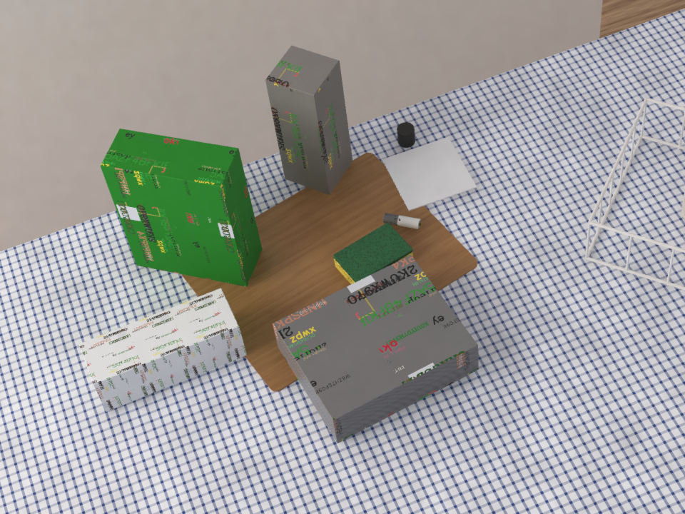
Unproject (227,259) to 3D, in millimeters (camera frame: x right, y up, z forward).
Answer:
(-151, -3, 1725)

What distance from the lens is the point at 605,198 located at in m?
1.802

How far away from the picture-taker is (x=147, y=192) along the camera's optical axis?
1.654m

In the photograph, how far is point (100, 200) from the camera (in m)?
2.352

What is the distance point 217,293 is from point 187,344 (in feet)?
0.269

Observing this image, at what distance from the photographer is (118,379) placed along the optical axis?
1627mm

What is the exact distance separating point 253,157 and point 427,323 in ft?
2.850

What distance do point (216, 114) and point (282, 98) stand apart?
0.594 meters

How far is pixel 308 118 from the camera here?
1.732 m

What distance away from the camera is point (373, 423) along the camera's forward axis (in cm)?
161.9

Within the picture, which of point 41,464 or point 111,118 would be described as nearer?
point 41,464

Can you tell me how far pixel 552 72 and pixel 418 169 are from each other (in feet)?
0.888

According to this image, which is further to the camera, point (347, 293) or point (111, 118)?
point (111, 118)

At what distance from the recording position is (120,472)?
5.308 ft

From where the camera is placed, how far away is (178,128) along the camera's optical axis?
2291 millimetres

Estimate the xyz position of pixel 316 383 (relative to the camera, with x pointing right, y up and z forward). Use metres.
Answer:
(-0.032, -0.153, 1.598)

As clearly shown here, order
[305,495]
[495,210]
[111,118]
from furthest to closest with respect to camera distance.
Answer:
[111,118] > [495,210] > [305,495]
